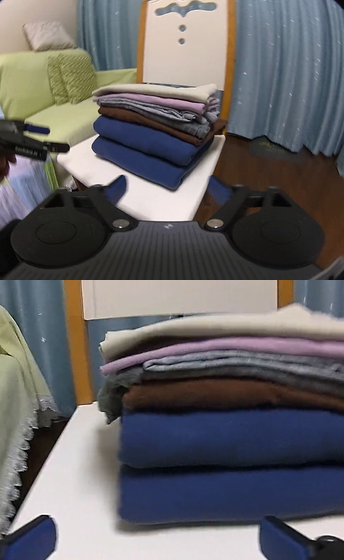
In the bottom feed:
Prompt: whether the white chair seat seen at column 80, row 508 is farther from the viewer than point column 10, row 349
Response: Nope

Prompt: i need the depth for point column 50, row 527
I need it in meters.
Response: I'd say 0.120 meters.

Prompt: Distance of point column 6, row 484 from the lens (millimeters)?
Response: Roughly 620 millimeters from the viewpoint.

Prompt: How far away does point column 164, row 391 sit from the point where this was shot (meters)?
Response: The camera is 0.240 meters from point column 164, row 391.

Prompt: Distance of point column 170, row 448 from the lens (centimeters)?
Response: Looks like 23.8 centimeters.

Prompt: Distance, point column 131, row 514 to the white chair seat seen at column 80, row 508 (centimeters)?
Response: Around 9.4 centimeters.

